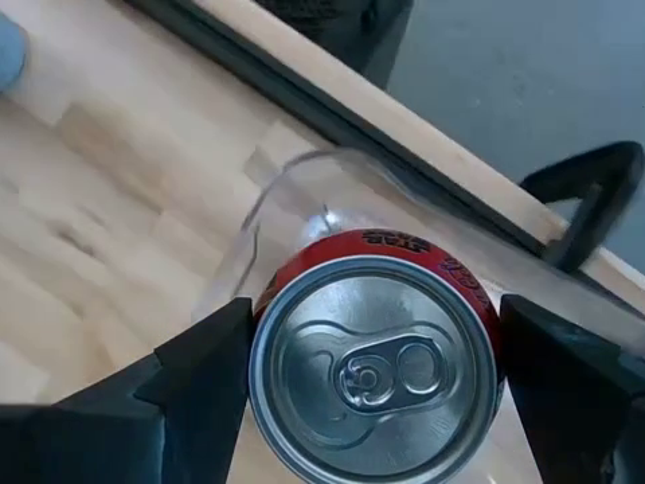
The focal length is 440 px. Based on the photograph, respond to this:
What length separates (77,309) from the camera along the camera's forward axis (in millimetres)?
285

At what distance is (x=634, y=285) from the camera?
0.251 m

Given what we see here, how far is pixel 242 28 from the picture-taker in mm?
268

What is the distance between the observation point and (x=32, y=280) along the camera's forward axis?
0.286 meters

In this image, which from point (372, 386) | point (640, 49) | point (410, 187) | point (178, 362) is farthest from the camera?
point (640, 49)

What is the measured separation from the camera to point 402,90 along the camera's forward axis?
110.6 centimetres

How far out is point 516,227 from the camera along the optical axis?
260 mm

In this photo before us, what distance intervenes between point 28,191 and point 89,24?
11.7cm

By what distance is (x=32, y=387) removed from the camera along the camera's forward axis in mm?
285

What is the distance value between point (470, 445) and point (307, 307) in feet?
0.149

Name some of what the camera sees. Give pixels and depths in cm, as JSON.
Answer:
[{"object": "red can", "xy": [374, 370], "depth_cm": 9.3}]

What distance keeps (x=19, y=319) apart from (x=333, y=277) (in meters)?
0.283

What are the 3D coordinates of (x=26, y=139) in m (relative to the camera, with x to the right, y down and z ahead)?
(-0.196, -0.068, 0.288)

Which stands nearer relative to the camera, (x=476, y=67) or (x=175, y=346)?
(x=175, y=346)

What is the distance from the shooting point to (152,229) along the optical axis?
0.930 ft

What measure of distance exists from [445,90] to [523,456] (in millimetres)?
996

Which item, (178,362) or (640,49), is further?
(640,49)

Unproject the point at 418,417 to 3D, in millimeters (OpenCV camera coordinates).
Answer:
(21, 38, 92)
